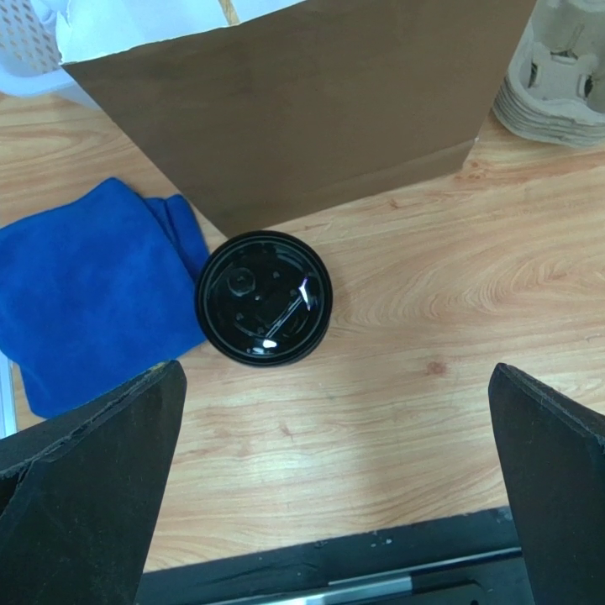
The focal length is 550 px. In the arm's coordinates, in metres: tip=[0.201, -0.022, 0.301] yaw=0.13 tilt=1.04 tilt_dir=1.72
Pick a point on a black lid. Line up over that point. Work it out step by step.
Black lid: pixel (265, 280)
Spot straight below the gripper: (346, 390)
Gap right in the image ≈ -0.055 m
Gap up in the image ≈ 0.072 m
Image right, in the arm's axes = (cos(yaw), sin(yaw)) = (cos(0.13), sin(0.13)) = (0.992, 0.130)
Image up, in the arm's axes = (-sin(yaw), cos(yaw)) = (-0.130, 0.992)
Move = gap right · image right + gap up · image up = -0.055 · (0.992, 0.130) + 0.072 · (-0.130, 0.992) = (-0.064, 0.064) m
New position = tip + move = (0.201, -0.022) + (-0.064, 0.064) = (0.137, 0.042) m
Length of the move = √((-0.064)² + 0.064²) = 0.091 m
Already lined up (within 0.02 m)? 0.091 ≥ 0.02, so no
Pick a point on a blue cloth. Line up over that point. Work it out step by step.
Blue cloth: pixel (79, 278)
Spot straight below the gripper: (346, 390)
Gap right in the image ≈ -0.208 m
Gap up in the image ≈ 0.082 m
Image right, in the arm's axes = (cos(yaw), sin(yaw)) = (cos(0.13), sin(0.13)) = (0.992, 0.130)
Image up, in the arm's axes = (-sin(yaw), cos(yaw)) = (-0.130, 0.992)
Move = gap right · image right + gap up · image up = -0.208 · (0.992, 0.130) + 0.082 · (-0.130, 0.992) = (-0.217, 0.054) m
New position = tip + move = (0.201, -0.022) + (-0.217, 0.054) = (-0.016, 0.032) m
Length of the move = √((-0.217)² + 0.054²) = 0.224 m
Already lined up (within 0.02 m)? 0.224 ≥ 0.02, so no
